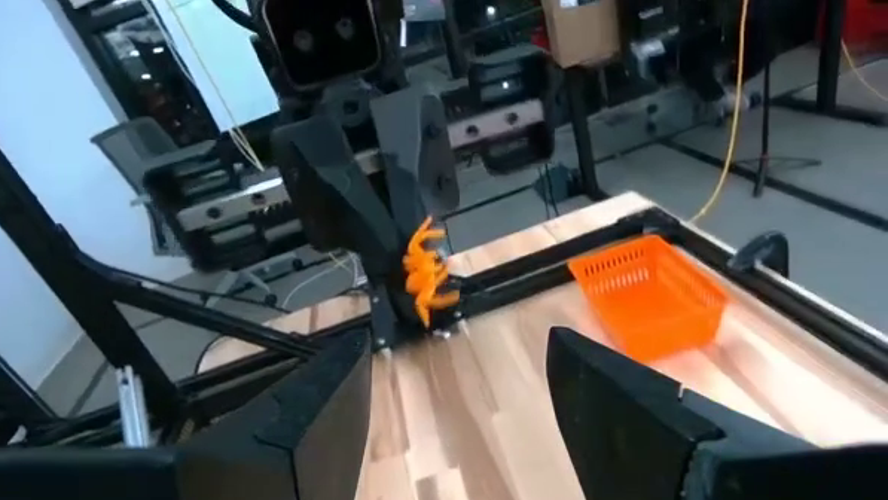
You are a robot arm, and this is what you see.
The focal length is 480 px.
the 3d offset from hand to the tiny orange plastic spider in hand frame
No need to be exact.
Should be 0 inches to the left, 0 inches up and 2 inches forward.

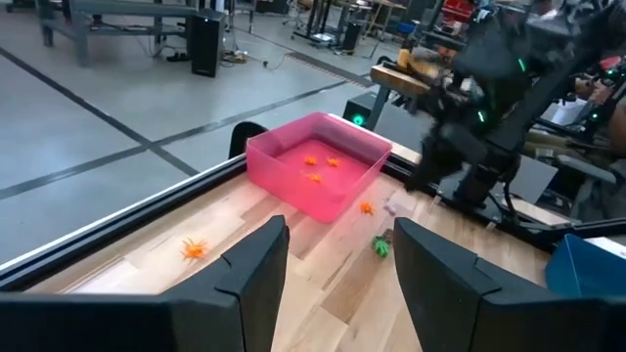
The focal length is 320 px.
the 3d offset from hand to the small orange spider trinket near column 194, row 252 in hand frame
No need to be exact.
Should be 6 inches to the left, 6 inches down and 9 inches forward.

